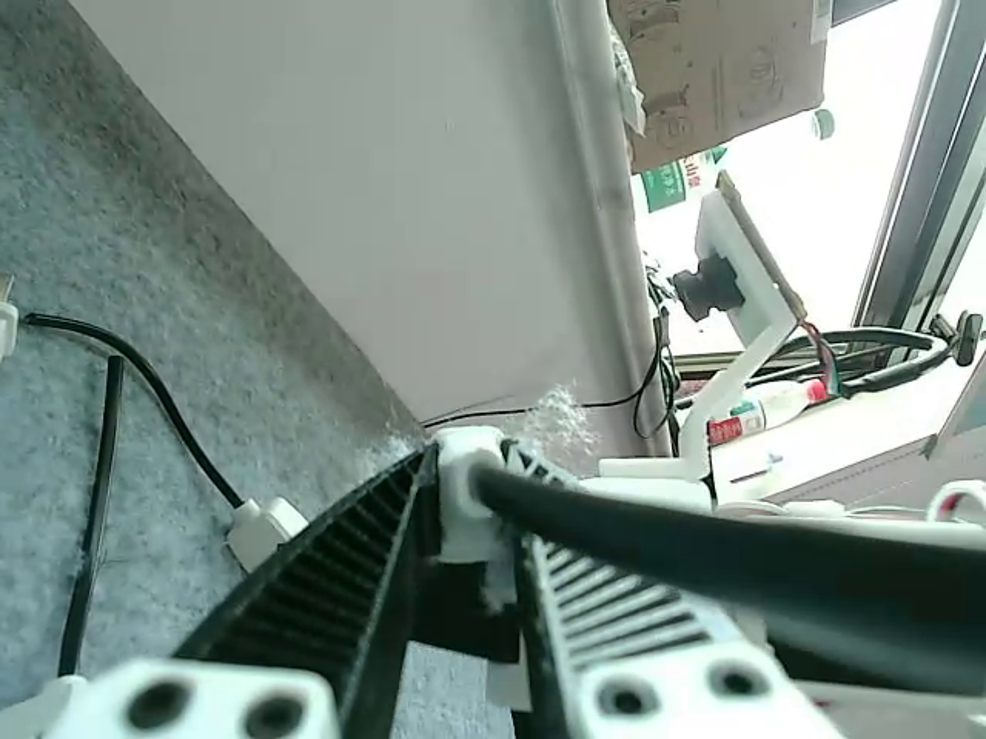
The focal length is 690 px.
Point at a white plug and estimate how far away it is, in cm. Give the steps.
Position in the image: (262, 527)
Edges: (231, 551), (288, 504)
Span in the image = √((288 − 231)² + (551 − 504)²) = 74 px
Physical span ≈ 3.3 cm
Distance = focal length × physical span / span in the image = 690 × 3.3 / 74 = 30.8 cm
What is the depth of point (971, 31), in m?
1.18
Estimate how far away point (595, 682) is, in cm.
7.3
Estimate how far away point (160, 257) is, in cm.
34.6
